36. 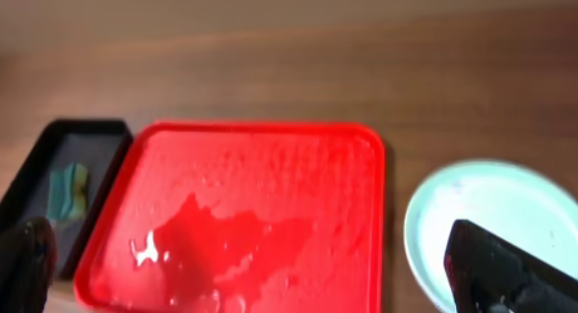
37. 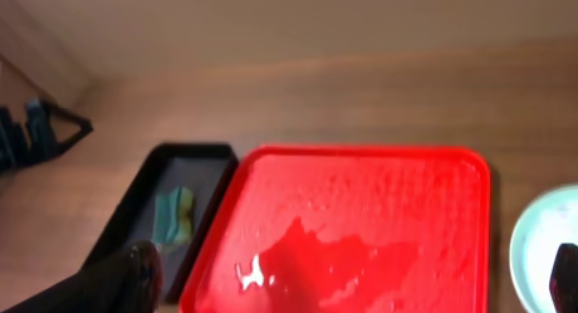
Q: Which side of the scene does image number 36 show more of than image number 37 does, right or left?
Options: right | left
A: right
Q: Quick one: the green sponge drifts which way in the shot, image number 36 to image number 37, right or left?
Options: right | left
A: right
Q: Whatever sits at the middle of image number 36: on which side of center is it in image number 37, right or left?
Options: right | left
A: right
